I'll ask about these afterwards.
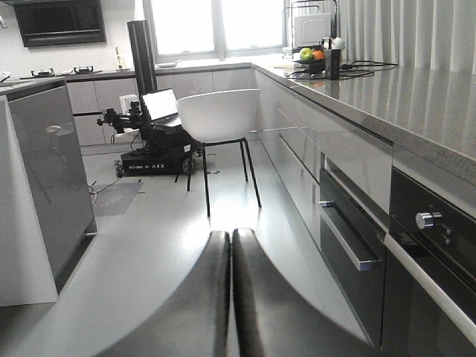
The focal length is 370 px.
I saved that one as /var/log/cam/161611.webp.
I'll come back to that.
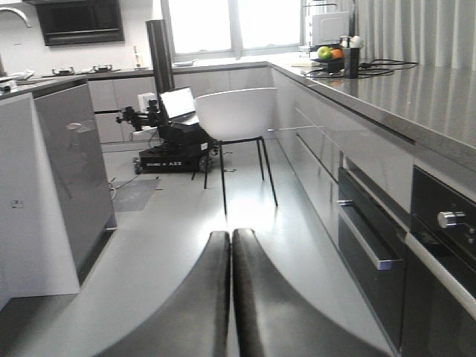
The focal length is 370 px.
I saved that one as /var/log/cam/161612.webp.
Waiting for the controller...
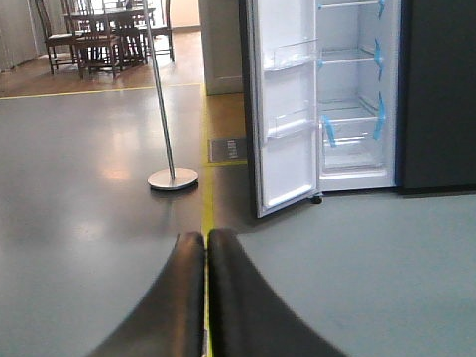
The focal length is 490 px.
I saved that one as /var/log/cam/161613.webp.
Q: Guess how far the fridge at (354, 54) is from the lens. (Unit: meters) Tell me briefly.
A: Roughly 2.58 m from the viewpoint.
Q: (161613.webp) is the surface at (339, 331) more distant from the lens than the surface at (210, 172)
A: nope
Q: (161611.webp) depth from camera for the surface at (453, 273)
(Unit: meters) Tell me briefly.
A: Approximately 0.69 m.
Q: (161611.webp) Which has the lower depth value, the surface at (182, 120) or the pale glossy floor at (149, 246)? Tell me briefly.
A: That's the pale glossy floor at (149, 246).
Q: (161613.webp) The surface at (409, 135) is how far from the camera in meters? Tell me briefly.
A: It's about 2.20 m away.
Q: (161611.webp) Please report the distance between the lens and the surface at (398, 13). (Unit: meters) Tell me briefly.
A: Approximately 2.01 m.
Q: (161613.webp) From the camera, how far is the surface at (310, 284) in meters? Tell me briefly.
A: That's 1.71 m.
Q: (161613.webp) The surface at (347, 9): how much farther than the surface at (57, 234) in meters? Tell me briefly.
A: Roughly 0.35 m.
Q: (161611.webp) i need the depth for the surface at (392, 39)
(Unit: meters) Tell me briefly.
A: Maybe 2.10 m.
